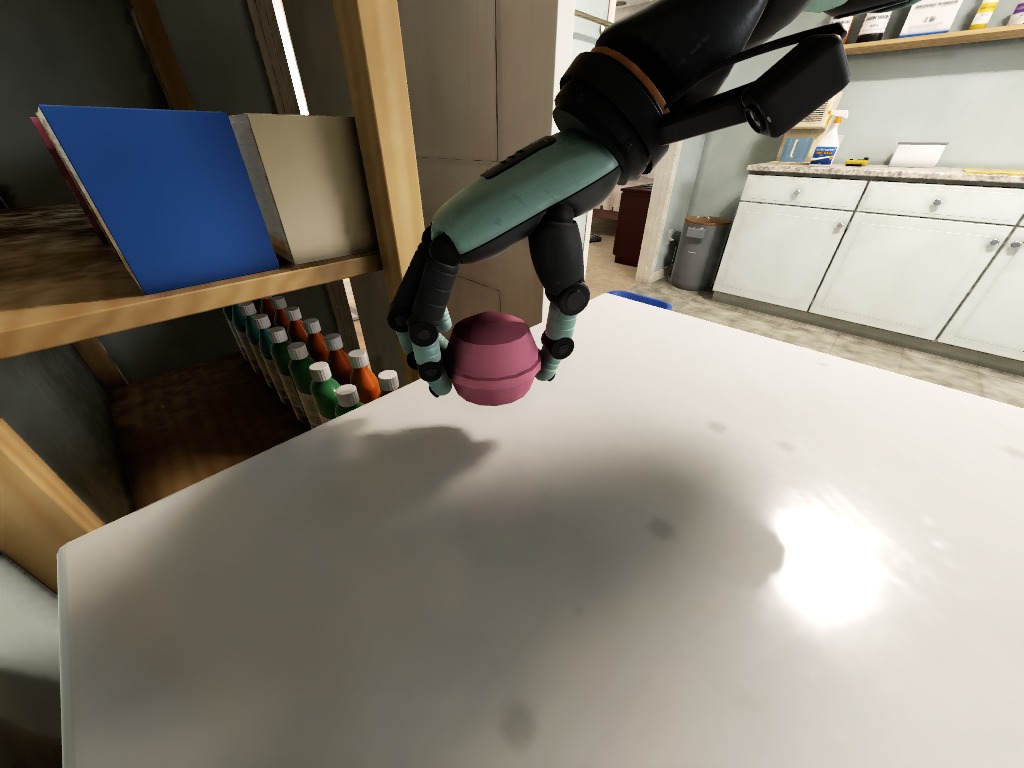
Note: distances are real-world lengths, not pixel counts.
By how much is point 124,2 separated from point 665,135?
122.8cm

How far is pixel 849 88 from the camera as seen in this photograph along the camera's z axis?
7.513ft

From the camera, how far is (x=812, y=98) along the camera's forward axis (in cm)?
12.7

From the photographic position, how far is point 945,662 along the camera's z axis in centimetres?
15.5

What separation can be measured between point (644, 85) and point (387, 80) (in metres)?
0.280

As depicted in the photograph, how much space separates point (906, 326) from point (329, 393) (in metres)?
2.979

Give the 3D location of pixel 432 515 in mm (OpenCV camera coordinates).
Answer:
(-46, 76, 214)

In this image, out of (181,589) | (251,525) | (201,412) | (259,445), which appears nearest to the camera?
(181,589)

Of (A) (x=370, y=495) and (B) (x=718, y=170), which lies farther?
(B) (x=718, y=170)

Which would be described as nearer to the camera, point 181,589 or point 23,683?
point 181,589

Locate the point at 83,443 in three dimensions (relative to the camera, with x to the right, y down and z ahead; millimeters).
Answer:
(-650, 90, 561)

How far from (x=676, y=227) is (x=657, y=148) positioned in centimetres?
345.9

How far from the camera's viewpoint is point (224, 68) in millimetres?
888

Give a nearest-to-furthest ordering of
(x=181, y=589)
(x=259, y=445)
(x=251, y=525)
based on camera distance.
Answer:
1. (x=181, y=589)
2. (x=251, y=525)
3. (x=259, y=445)

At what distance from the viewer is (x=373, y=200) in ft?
1.301

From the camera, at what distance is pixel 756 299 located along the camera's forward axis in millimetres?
2567

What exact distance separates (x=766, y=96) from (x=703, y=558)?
0.661 feet

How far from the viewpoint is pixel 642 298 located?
7.067 ft

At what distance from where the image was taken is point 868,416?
0.292 metres

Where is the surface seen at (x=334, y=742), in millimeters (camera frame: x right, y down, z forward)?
(-64, 130, 134)

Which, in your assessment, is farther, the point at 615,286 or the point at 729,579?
the point at 615,286

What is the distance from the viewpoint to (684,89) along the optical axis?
16.7 cm

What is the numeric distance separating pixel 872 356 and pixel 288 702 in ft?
9.608
